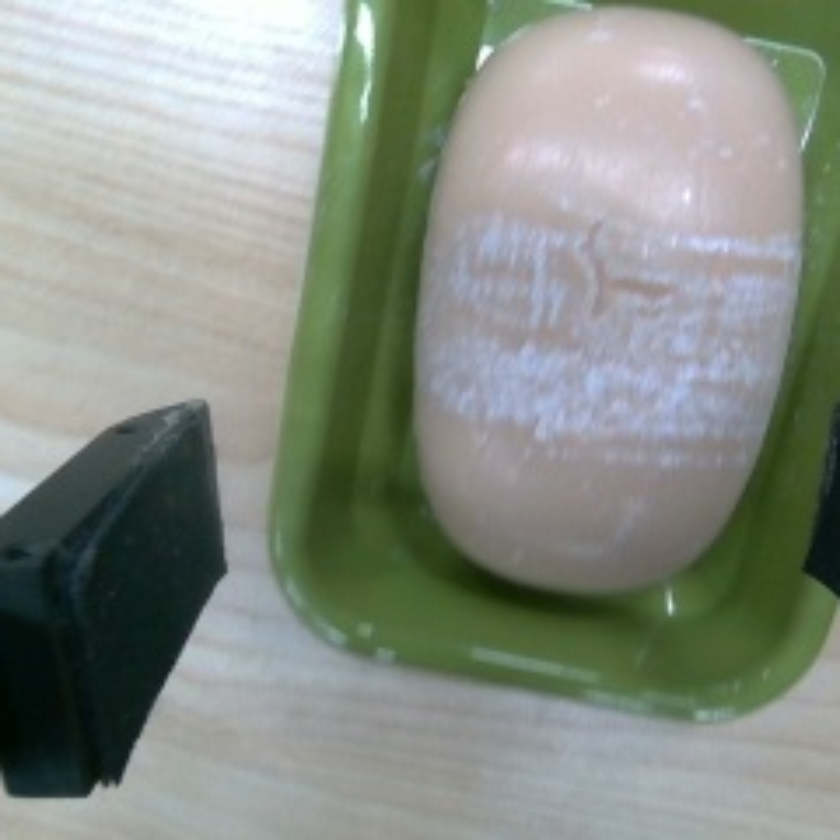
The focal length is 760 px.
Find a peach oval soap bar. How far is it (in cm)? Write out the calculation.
Pixel: (610, 299)
Edge pixels: (420, 277), (788, 323)
Size in pixels = sqrt((788 - 420)^2 + (323 - 277)^2) = 371 px
Real size ≈ 5.5 cm
Depth = focal length * real size / size in pixels = 760 * 5.5 / 371 = 11.3 cm
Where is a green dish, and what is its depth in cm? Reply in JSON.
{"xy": [337, 404], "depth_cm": 12.2}
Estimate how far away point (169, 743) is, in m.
0.17
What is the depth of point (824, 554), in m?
0.10
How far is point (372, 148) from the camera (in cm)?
10.8
